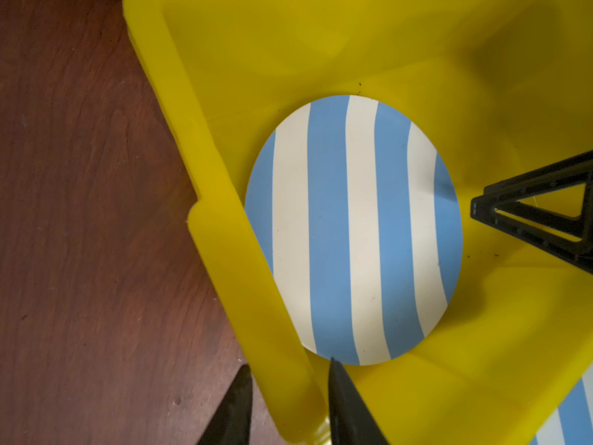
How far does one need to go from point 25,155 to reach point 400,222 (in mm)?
263

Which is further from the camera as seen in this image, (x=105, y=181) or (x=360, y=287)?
(x=360, y=287)

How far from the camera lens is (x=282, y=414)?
0.282 feet

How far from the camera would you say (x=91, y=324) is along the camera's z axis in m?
0.15

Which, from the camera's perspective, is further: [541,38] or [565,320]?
[541,38]

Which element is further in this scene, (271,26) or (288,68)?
(288,68)

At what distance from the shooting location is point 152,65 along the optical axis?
0.289 ft

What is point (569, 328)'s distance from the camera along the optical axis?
161 millimetres

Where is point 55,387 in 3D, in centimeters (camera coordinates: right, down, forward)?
(-14.0, 8.9, 13.9)

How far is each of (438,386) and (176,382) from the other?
17.0 centimetres

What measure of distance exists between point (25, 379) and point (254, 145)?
19.0 cm

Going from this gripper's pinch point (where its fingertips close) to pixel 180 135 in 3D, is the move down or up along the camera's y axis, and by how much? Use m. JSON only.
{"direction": "up", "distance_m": 0.082}

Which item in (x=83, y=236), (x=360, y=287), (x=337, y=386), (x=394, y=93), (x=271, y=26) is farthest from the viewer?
(x=394, y=93)

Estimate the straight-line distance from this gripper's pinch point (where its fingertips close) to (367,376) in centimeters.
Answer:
12.4

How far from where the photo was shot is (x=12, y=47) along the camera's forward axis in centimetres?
15.3

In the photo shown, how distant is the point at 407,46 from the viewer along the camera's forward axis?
21.5 cm

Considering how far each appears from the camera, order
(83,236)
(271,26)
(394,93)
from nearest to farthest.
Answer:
(271,26)
(83,236)
(394,93)

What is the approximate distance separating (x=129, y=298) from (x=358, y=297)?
0.16 metres

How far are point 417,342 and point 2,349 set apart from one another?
0.27 m

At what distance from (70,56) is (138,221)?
0.11 metres

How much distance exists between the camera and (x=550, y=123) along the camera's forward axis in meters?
0.26

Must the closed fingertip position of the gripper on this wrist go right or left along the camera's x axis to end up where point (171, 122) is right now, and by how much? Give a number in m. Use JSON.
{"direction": "left", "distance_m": 0.042}

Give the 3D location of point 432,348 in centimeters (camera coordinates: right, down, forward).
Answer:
(10.4, 9.0, 18.9)

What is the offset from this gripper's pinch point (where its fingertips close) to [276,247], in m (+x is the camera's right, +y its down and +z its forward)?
(-0.012, -0.037, 0.084)

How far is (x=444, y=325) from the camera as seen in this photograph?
207 millimetres

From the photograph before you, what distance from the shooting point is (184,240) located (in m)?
0.17

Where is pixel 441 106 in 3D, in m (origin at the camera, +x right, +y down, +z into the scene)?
(0.150, -0.111, 0.262)
